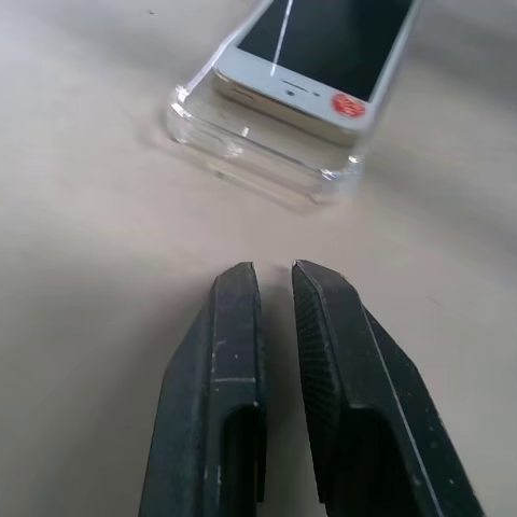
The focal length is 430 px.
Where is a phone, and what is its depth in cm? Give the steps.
Pixel: (313, 64)
Opposite edges: (249, 18), (391, 77)
Span in pixels = sqrt((391 - 249)^2 + (77 - 18)^2) = 154 px
True span: about 5.2 cm
Depth = focal length * true span / span in pixels = 430 * 5.2 / 154 = 14.5 cm
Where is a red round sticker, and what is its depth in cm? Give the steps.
Pixel: (345, 105)
Opposite edges: (332, 99), (363, 114)
Span in pixels = sqrt((363 - 332)^2 + (114 - 99)^2) = 34 px
True span: about 1.0 cm
Depth = focal length * true span / span in pixels = 430 * 1.0 / 34 = 12.6 cm
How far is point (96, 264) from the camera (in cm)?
11.2
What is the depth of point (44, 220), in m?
0.114
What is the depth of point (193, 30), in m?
0.151
